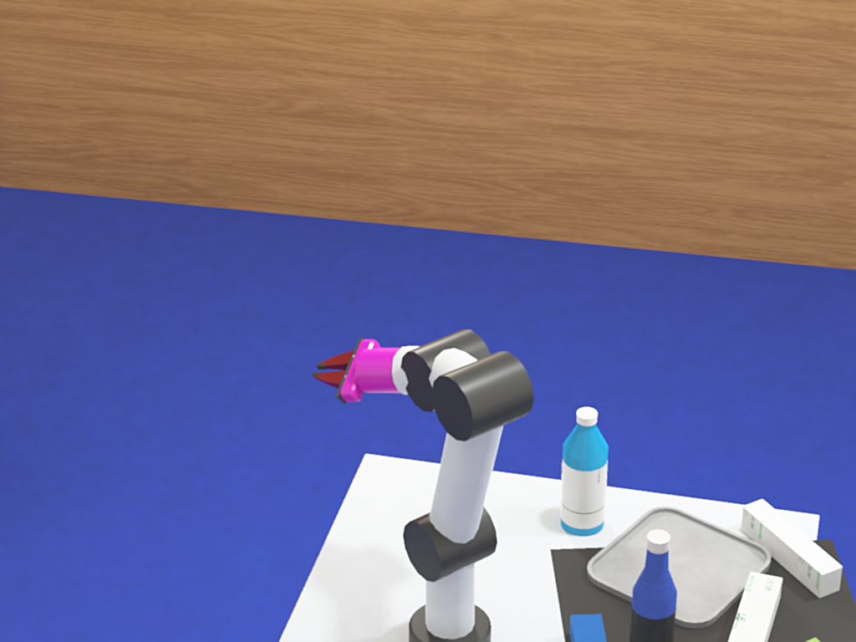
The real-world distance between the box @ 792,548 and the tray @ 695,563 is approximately fourteen centimetres.
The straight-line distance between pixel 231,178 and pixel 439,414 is three hundred five centimetres.
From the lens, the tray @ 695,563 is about two hundred ninety-four centimetres away.
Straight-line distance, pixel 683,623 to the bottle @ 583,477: twenty-seven centimetres.
